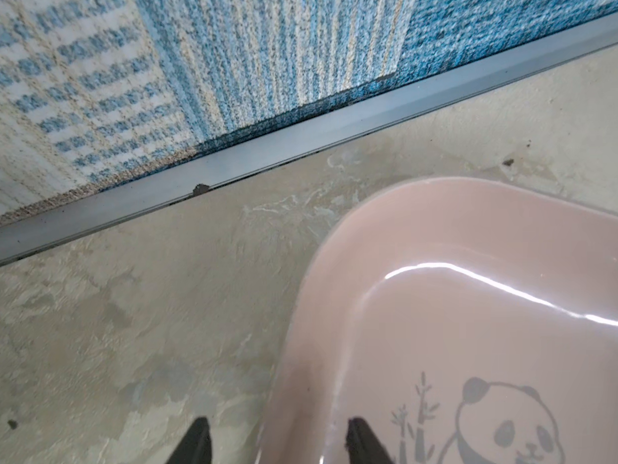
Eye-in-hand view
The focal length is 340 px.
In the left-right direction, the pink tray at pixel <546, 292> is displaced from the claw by 10.0 centimetres right.
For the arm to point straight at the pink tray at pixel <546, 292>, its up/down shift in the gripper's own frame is 1.6 centimetres up.
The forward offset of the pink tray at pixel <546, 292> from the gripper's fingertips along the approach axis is 4.3 centimetres.
